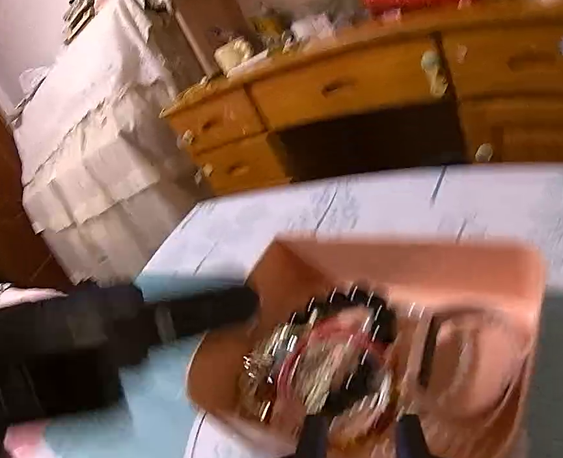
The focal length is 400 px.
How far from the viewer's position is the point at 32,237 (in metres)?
2.968

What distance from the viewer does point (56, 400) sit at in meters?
0.073

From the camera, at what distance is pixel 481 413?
0.475 feet

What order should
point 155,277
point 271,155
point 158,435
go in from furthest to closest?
point 271,155
point 155,277
point 158,435

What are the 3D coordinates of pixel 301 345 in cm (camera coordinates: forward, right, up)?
(21.0, 1.0, -6.3)

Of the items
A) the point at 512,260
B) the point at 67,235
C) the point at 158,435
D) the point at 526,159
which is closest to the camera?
the point at 512,260

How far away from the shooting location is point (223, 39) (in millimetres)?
1325

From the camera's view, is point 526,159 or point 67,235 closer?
point 526,159

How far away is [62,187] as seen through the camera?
1.664 metres

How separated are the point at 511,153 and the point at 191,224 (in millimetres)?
653

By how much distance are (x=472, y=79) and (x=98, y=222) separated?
1516 mm

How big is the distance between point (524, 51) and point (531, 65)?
3.1 cm

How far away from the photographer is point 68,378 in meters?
0.075

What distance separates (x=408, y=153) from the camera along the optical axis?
120.2cm

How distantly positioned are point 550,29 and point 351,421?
730mm

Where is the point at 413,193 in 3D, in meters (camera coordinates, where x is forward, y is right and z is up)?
(0.331, 0.112, 0.033)

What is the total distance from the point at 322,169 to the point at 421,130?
321 mm

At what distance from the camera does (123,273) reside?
1.794 metres

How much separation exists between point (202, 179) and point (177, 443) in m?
1.222

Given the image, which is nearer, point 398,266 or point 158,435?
point 398,266

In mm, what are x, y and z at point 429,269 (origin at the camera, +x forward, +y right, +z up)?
(215, 84, -22)

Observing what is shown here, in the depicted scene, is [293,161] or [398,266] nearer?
[398,266]

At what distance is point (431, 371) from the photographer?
17.8 cm
